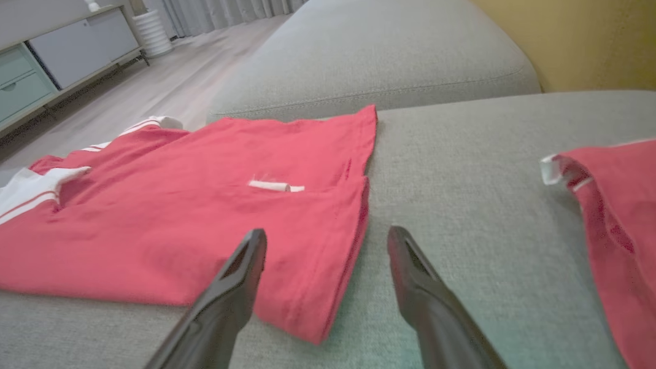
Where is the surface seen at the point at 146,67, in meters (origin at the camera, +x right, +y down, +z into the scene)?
(-1.610, -1.037, 2.721)

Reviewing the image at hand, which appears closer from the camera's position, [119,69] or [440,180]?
[440,180]

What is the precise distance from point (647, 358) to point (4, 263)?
35.8 cm

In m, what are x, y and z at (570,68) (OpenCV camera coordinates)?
(0.322, -0.154, 0.412)

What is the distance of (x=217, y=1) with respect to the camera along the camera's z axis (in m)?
3.351

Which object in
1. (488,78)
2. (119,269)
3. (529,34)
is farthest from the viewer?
(529,34)

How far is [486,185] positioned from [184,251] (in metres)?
0.185

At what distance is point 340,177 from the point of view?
0.214 metres

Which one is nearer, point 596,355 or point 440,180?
point 596,355

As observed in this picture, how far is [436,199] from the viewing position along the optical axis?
0.613ft

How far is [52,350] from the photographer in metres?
0.147

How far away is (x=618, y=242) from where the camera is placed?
10.7 centimetres

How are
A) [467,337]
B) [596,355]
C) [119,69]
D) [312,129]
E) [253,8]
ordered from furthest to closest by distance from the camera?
[253,8] → [119,69] → [312,129] → [596,355] → [467,337]

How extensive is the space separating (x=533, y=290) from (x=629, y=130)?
18.0cm

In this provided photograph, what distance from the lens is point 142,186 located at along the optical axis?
9.82 inches

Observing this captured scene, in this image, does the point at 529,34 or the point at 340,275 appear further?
the point at 529,34

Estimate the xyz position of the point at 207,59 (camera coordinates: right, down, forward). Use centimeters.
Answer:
(-92.1, -95.0, 238.0)

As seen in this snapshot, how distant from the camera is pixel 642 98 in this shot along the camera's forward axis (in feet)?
0.878

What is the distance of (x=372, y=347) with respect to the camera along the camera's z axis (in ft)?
0.405

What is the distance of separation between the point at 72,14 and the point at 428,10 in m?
2.971

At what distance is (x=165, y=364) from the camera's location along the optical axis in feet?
0.188

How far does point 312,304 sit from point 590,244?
0.122 meters

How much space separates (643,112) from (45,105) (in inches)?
103.42
